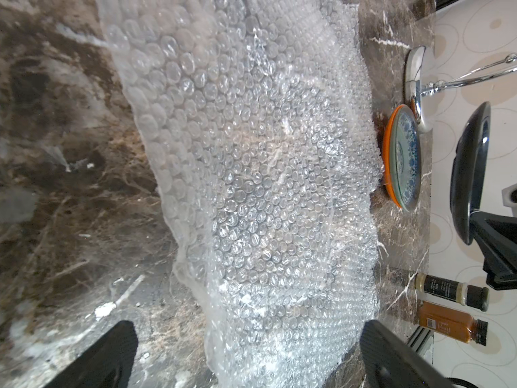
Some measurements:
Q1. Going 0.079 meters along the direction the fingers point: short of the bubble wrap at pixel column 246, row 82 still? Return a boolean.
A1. True

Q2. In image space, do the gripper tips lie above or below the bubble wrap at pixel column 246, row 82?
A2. Below

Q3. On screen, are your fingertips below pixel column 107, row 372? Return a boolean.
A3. False

